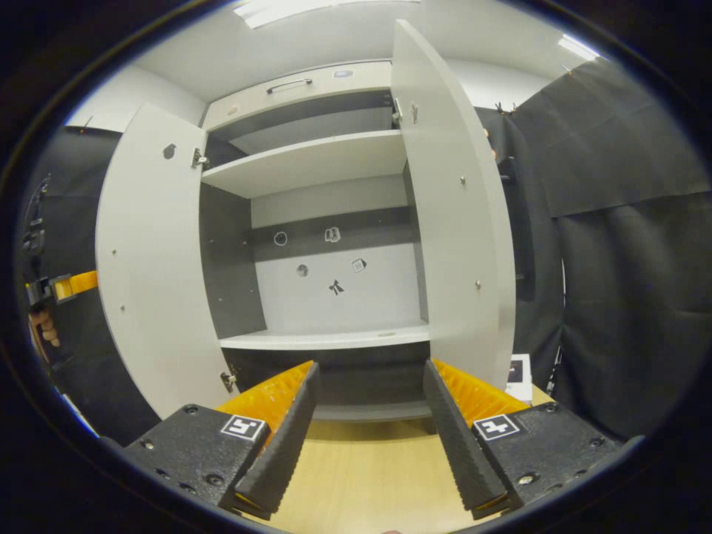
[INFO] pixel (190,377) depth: 32.0 cm.
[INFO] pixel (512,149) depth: 81.3 cm.
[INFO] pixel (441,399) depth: 9.7 cm.
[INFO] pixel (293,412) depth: 8.7 cm.
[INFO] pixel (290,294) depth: 66.7 cm.
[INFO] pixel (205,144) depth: 42.2 cm.
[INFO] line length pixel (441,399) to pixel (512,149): 121.9 cm.
